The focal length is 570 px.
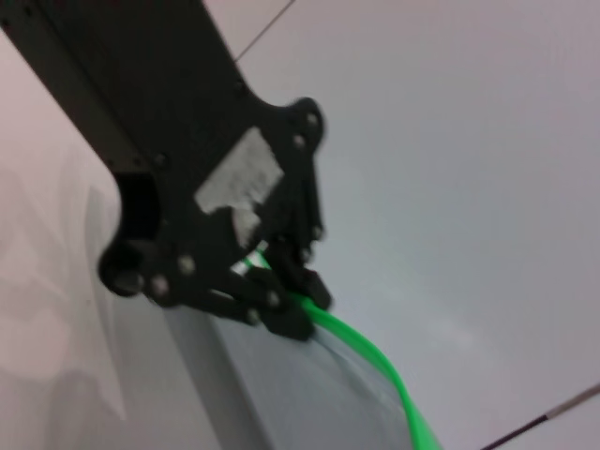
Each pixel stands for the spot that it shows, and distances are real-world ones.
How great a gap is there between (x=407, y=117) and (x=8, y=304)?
32.1cm

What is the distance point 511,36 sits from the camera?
1.413 ft

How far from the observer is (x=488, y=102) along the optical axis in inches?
17.02

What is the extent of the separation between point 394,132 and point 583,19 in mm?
155

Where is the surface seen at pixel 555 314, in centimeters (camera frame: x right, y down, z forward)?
(16.9, 6.0, 38.8)

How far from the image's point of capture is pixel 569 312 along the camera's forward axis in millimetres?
384

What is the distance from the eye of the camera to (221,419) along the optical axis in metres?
0.320

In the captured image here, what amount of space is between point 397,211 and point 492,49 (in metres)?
0.142

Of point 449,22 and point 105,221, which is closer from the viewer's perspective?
point 105,221

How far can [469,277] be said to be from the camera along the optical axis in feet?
1.379

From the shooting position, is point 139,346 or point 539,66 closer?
point 139,346

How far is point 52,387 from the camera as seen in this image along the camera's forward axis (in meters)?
0.253

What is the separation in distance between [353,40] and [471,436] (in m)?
0.333

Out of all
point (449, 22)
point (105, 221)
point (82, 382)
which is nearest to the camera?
point (82, 382)

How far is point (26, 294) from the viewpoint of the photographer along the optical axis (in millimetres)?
273

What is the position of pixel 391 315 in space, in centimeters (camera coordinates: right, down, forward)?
(6.7, 7.0, 44.6)

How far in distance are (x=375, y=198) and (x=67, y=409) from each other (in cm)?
28.7

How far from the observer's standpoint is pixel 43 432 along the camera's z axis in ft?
0.776

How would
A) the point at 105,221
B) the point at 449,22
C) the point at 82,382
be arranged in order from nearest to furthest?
the point at 82,382 < the point at 105,221 < the point at 449,22

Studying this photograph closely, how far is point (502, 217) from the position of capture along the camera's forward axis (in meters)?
0.415

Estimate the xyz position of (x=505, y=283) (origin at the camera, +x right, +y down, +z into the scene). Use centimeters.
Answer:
(14.2, 4.1, 40.7)

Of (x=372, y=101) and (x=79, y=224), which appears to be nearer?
(x=79, y=224)

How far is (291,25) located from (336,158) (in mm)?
142
